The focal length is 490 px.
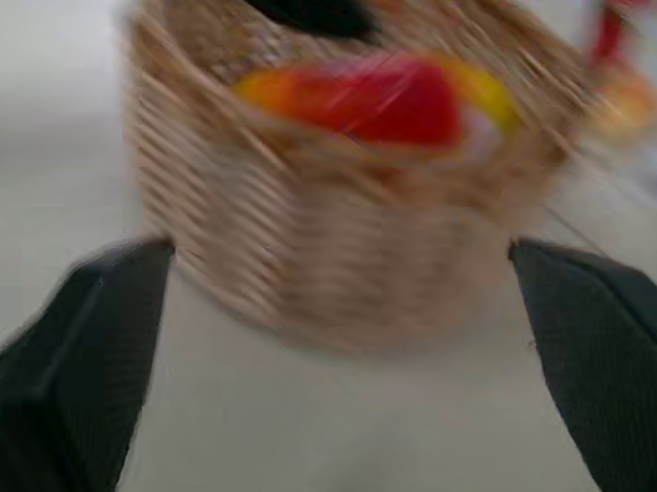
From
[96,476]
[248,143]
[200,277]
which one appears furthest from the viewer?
[200,277]

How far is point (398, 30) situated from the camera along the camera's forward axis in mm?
289

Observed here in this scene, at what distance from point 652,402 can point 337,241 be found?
0.348 ft

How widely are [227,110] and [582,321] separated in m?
0.104

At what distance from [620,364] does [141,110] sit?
0.158 meters

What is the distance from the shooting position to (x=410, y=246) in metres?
0.166

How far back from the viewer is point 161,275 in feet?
0.309

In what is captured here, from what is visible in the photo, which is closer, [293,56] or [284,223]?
[284,223]

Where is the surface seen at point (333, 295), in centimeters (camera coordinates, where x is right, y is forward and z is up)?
(0.2, 18.3, -1.8)

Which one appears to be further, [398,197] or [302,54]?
[302,54]

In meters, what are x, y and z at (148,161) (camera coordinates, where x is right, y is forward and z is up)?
(-0.067, 0.179, 0.032)

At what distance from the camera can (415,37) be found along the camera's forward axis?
286mm

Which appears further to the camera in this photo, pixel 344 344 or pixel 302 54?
pixel 302 54

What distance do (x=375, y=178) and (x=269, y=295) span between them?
0.221ft

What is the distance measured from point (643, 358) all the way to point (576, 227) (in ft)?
0.868

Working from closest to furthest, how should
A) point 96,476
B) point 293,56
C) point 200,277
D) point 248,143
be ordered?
point 96,476
point 248,143
point 200,277
point 293,56

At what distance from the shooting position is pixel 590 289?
0.078 metres

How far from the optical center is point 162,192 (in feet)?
0.600

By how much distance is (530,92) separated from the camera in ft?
0.749

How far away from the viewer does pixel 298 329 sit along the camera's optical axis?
0.198m

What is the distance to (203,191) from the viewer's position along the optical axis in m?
0.165

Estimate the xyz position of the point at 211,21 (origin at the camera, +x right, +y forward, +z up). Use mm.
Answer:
(-61, 249, 118)

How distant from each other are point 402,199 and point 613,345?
0.085 metres
